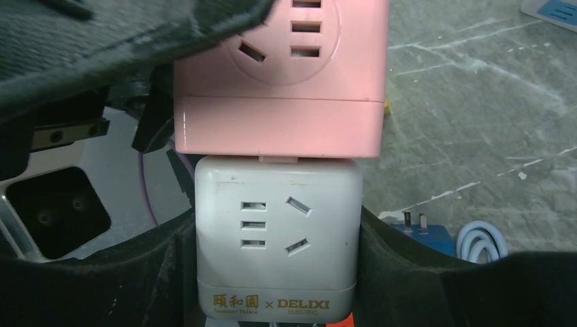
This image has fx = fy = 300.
What distance is the white cube socket at pixel [277, 232] from the camera at? Tell me briefly. The camera is 0.092 m from the white cube socket at pixel [277, 232].
For this image, is the camera closer to the spot at pixel [277, 36] or not, when compared with the spot at pixel [382, 169]? yes
I'd like to know the distance between the spot at pixel [74, 71] and the spot at pixel [277, 36]. Tell me briefly. My estimate is 0.047 m.
Estimate depth: the spot at pixel [74, 71]. Tell me briefly. 0.054 m.
